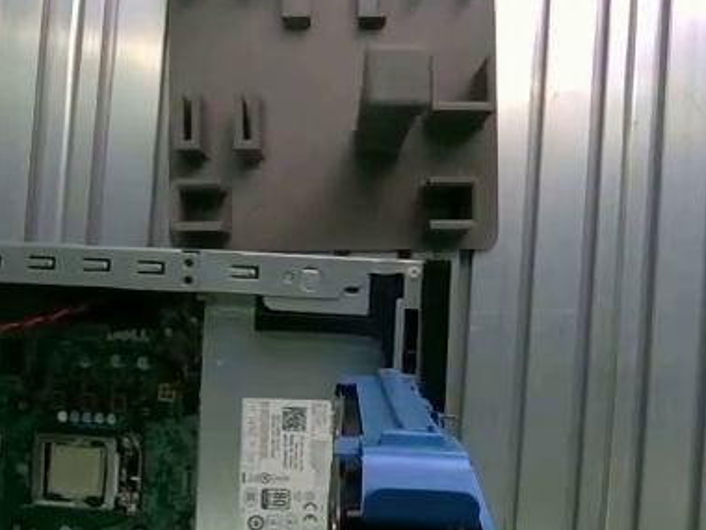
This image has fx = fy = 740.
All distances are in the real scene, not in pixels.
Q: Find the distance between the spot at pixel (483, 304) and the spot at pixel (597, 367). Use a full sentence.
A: The Euclidean distance from the spot at pixel (483, 304) to the spot at pixel (597, 367) measures 8.4 centimeters.
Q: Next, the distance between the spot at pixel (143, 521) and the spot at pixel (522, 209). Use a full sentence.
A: The estimated distance from the spot at pixel (522, 209) to the spot at pixel (143, 521) is 30.6 centimeters.
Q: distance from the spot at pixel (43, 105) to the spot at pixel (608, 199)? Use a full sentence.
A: In the real scene, the spot at pixel (43, 105) and the spot at pixel (608, 199) are separated by 36.7 centimeters, point to point.
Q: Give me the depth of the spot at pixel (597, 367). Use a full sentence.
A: From the viewpoint of this photo, the spot at pixel (597, 367) is 46.9 centimeters away.
